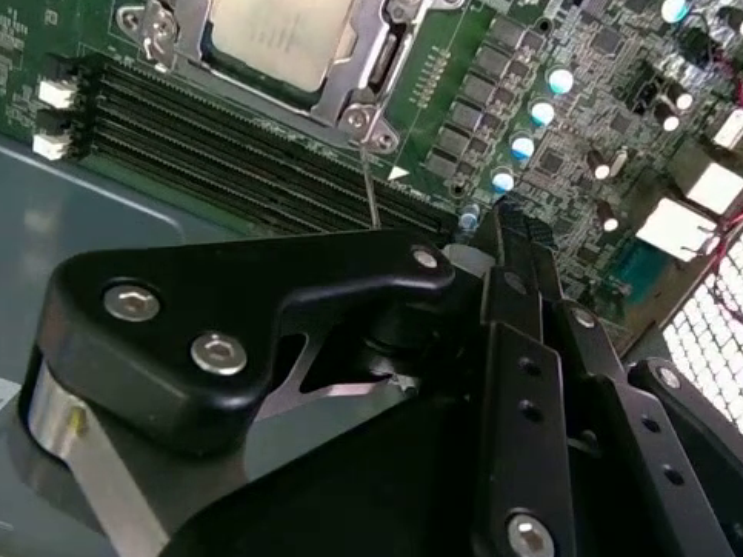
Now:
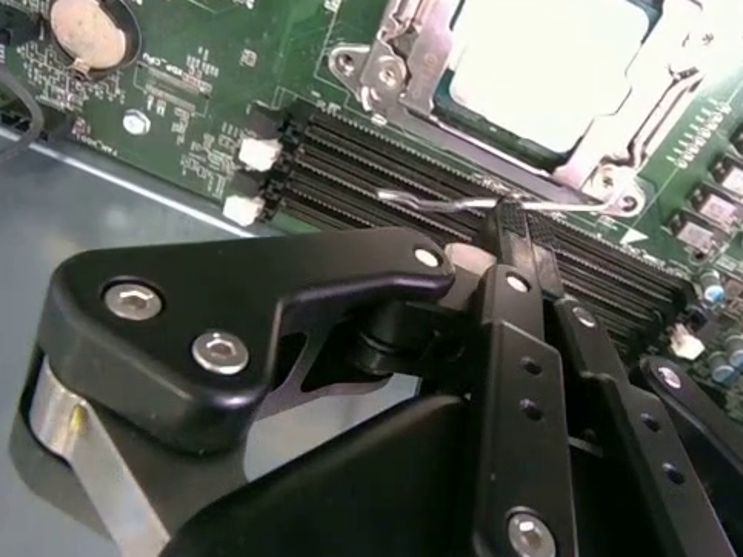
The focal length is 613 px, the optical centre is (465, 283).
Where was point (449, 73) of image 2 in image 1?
[210, 24]
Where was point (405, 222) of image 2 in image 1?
[204, 164]
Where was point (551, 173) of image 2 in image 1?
[309, 112]
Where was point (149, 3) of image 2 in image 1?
out of view
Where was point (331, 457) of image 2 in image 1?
on the gripper
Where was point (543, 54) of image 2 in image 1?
[281, 7]
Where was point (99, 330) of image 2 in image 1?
on the gripper
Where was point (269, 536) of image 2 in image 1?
on the gripper
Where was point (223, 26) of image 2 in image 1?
out of view
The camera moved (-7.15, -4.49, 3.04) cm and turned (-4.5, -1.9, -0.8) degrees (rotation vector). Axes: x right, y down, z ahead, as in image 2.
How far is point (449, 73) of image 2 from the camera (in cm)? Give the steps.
Same point in image 1: (210, 24)
Lens distortion: small
Without the rotation = (210, 24) rotated by (4.5, 1.9, 0.8) degrees = (229, -34)
Disparity in x = 229 - 449 = -220 px
Pixels from centre = 229 - 465 = -236 px
Depth = (focal length * move right - pixels from centre * move ahead) / disparity = (613 * (-7.15) - (-236) * 3.04) / (-220) = (-4382.95 - (-717.44)) / (-220) = -3665.51 / (-220) = 16.7 cm
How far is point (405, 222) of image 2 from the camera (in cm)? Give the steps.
Same point in image 1: (204, 164)
Lens distortion: small
Without the rotation = (204, 164) rotated by (4.5, 1.9, 0.8) degrees = (225, 112)
Disparity in x = 225 - 405 = -180 px
Pixels from centre = 225 - 465 = -240 px
Depth = (focal length * move right - pixels from centre * move ahead) / disparity = (613 * (-7.15) - (-240) * 3.04) / (-180) = (-4382.95 - (-729.6)) / (-180) = -3653.35 / (-180) = 20.3 cm
